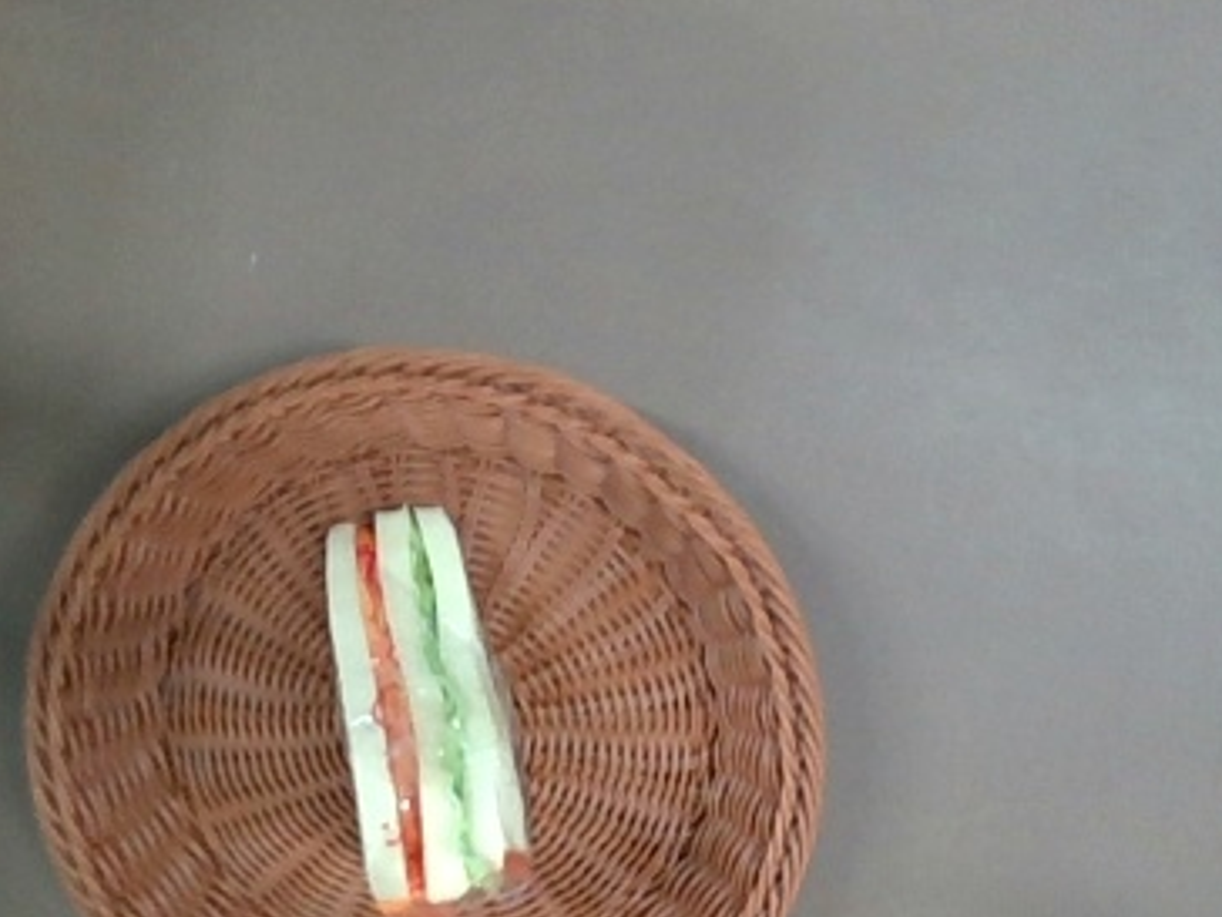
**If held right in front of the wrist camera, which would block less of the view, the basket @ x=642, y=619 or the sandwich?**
the sandwich

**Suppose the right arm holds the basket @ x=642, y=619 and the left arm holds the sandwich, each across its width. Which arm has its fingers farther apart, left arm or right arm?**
right arm

